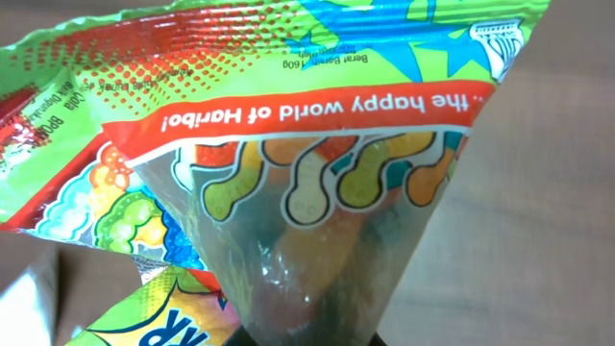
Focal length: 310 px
The depth at the spot at pixel (489, 160) is 0.307 m.
The direct distance between the spot at pixel (522, 139) and the spot at pixel (469, 269) works out to 0.139 m.
Measured point to point, the spot at pixel (489, 160) and the spot at pixel (477, 273) are 0.110 m apart.
As the crow flies, the spot at pixel (578, 18) to the spot at pixel (547, 112) is 0.111 m.
From where the picture was taken, the spot at pixel (607, 106) is about 0.303 m away.
The spot at pixel (477, 273) has a depth from the camera of 0.287 m.
